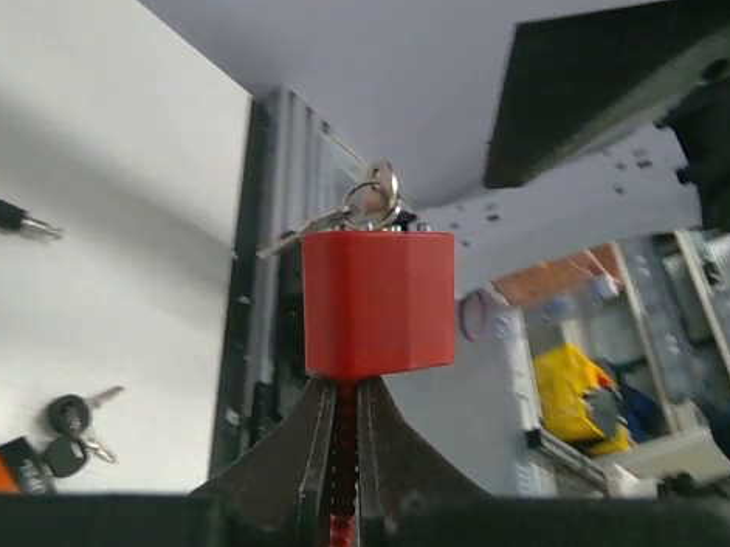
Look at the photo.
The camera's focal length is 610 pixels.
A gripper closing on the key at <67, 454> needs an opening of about 2.1cm.
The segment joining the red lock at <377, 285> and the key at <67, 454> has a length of 28.6cm.
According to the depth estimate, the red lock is 12.4cm from the camera.
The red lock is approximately 3.3cm in width.
